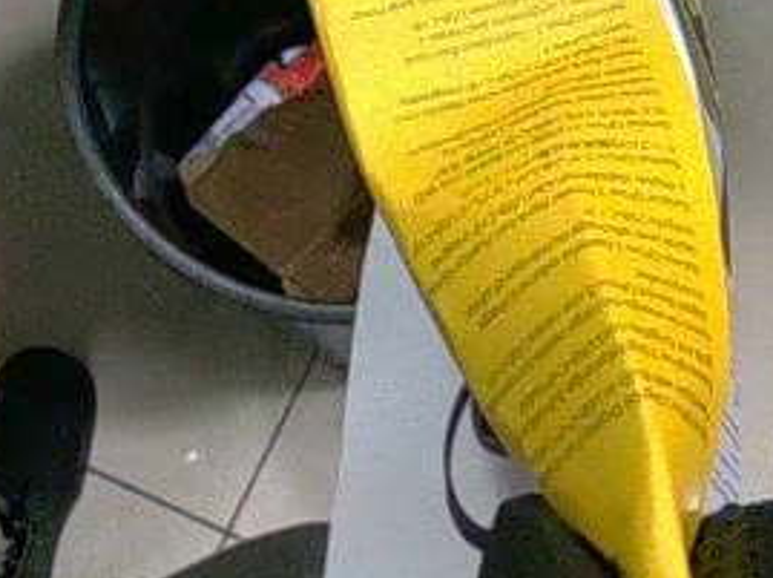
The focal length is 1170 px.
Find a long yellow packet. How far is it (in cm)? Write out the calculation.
Position in the image: (495, 24)
Edge pixels: (402, 254), (718, 178)
Apparent size = sqrt((718 - 402)^2 + (254 - 178)^2) = 325 px
True size: about 3.3 cm
Distance = focal length * true size / apparent size = 1170 * 3.3 / 325 = 11.9 cm
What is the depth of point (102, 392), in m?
0.712
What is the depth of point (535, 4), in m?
0.126
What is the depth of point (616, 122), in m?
0.118
